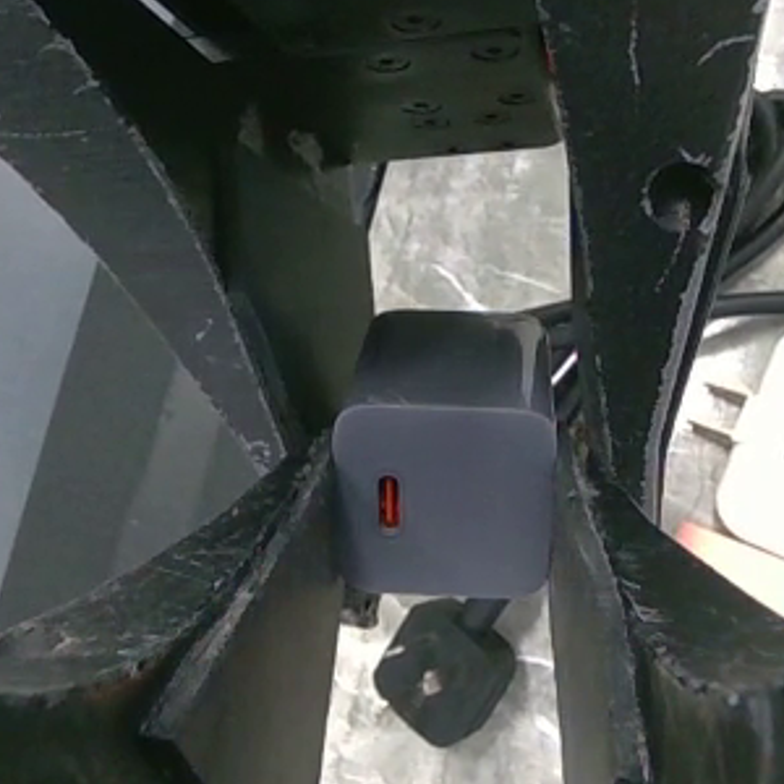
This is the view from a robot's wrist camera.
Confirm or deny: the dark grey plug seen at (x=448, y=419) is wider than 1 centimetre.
Yes

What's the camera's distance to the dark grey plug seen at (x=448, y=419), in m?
Its depth is about 0.127 metres.

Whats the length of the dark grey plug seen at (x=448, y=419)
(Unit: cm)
My estimate is 4.0 centimetres.

